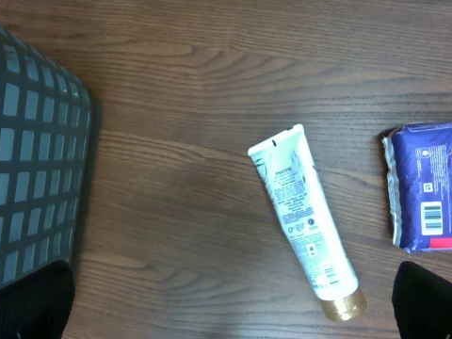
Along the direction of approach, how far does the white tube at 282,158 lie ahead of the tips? The white tube at 282,158 is 9.7in ahead.
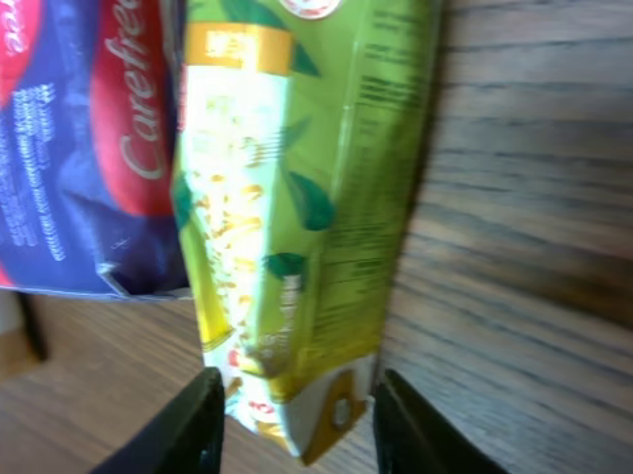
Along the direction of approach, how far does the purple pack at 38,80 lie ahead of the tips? The purple pack at 38,80 is 1.9in ahead.
